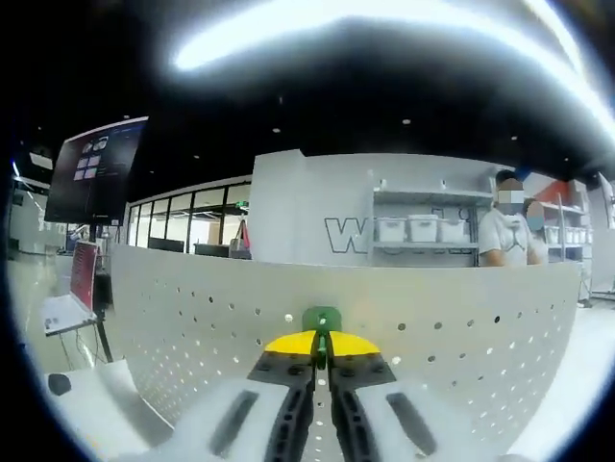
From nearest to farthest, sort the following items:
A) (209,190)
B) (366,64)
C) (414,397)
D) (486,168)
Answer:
1. (414,397)
2. (366,64)
3. (486,168)
4. (209,190)

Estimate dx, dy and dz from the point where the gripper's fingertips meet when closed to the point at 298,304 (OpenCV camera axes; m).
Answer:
(-0.025, -0.008, 0.008)

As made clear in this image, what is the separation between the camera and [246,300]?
0.481 feet

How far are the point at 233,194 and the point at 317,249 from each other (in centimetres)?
221.6

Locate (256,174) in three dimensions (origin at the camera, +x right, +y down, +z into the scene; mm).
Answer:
(-949, -937, 2912)

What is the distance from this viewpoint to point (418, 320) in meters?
0.114

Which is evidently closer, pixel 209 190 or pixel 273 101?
pixel 273 101

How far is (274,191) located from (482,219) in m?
2.916

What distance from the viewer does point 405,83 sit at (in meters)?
1.496

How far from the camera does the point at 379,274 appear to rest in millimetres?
124

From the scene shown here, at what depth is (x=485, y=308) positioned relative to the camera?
0.329 feet

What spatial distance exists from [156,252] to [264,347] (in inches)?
6.82

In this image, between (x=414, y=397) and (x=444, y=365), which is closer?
(x=414, y=397)

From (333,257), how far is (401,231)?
3.171ft

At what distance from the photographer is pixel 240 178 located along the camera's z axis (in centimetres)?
356.8

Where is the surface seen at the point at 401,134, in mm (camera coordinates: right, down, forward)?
(1074, -1317, 2245)

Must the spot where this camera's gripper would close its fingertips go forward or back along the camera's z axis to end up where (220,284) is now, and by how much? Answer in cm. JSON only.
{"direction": "forward", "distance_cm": 2.7}

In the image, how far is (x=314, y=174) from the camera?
2.780m

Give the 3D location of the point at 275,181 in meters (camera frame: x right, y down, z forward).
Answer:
(-0.618, -0.787, 2.820)

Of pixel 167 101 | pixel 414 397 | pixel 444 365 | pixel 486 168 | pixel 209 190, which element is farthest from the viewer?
pixel 209 190

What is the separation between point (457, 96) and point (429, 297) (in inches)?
99.04

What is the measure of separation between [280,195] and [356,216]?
109.2 cm

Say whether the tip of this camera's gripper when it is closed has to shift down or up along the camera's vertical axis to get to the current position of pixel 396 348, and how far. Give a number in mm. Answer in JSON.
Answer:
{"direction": "down", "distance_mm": 21}

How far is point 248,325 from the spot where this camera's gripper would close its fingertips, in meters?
0.071

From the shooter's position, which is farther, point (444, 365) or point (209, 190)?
point (209, 190)

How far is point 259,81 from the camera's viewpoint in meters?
1.639

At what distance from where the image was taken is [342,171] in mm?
2683
